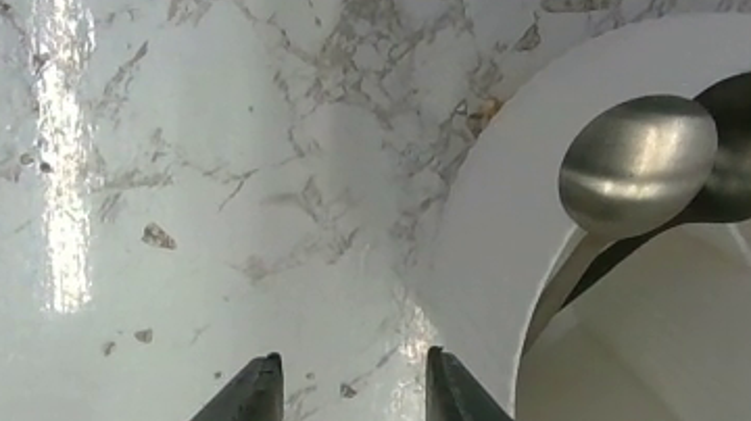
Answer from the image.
(1) Can you confirm the jaws are lined up with the silver spoon near (633, 169) to within 3cm? Reply YES or NO.
Solution: NO
(2) What is the forward (approach-axis) distance from the jaw tips to the silver spoon near (633, 169)? Answer in cm.
Solution: 3.3
